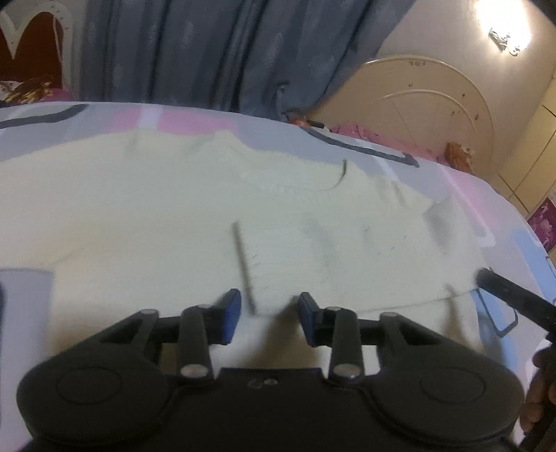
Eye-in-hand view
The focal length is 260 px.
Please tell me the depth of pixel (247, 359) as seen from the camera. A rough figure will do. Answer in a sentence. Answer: The distance between the lens and pixel (247, 359) is 13 cm.
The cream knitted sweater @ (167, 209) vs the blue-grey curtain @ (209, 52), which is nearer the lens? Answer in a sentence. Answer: Between the cream knitted sweater @ (167, 209) and the blue-grey curtain @ (209, 52), the lens is nearest to the cream knitted sweater.
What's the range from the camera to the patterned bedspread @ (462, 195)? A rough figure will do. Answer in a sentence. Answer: The range from the camera to the patterned bedspread @ (462, 195) is 43 cm.
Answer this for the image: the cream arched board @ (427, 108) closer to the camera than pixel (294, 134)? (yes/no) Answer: No.
